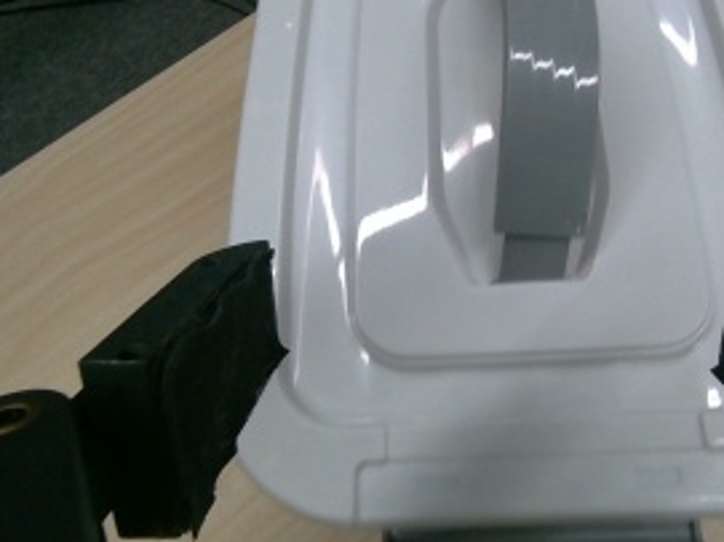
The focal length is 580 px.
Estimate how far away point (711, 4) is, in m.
0.190
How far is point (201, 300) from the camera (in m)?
0.078
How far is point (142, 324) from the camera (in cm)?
7.2
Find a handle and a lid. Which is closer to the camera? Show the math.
Handle: pixel (543, 97), depth ≈ 14.8 cm
Lid: pixel (324, 193), depth ≈ 17.5 cm
Comparison: 14.8 < 17.5
Closer: handle
